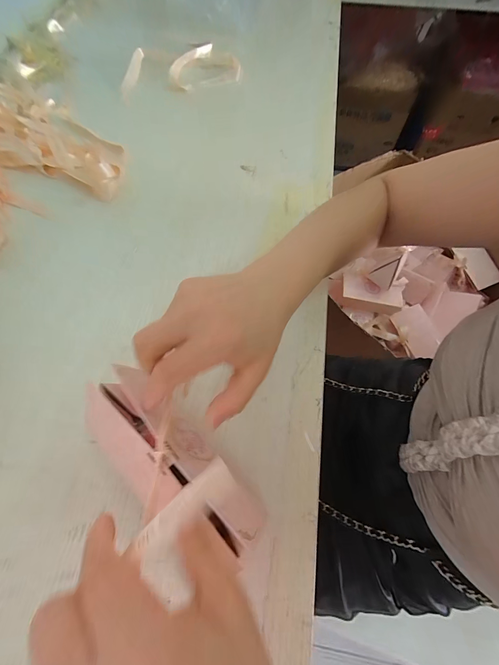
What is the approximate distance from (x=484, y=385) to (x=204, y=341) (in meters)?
0.213

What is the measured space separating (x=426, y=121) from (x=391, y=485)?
1523 mm

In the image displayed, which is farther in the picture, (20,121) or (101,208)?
(20,121)

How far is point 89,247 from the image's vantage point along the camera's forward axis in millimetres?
377

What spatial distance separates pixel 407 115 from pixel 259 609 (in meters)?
1.660

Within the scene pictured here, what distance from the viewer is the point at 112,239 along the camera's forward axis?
38.2 centimetres

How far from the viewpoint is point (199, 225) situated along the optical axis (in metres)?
0.413

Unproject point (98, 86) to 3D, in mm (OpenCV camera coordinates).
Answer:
(-332, -543, 628)

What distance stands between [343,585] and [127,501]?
0.322 metres

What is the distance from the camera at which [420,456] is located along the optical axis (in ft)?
1.031

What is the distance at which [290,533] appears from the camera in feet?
0.832

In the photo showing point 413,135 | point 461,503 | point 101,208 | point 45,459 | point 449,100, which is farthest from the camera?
point 413,135

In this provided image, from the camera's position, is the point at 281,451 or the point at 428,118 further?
the point at 428,118

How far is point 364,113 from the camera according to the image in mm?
1235

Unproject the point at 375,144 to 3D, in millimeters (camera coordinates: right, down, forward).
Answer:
(577, -871, 1379)

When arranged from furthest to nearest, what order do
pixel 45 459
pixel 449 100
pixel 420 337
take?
pixel 449 100, pixel 420 337, pixel 45 459

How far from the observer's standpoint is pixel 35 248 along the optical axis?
14.74 inches

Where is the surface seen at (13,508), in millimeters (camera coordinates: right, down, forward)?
(-203, 150, 250)

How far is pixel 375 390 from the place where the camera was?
0.425 meters

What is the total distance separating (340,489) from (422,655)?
0.999 ft

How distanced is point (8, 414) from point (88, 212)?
276mm

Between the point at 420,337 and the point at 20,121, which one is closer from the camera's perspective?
the point at 20,121

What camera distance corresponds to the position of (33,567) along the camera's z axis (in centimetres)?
23.2
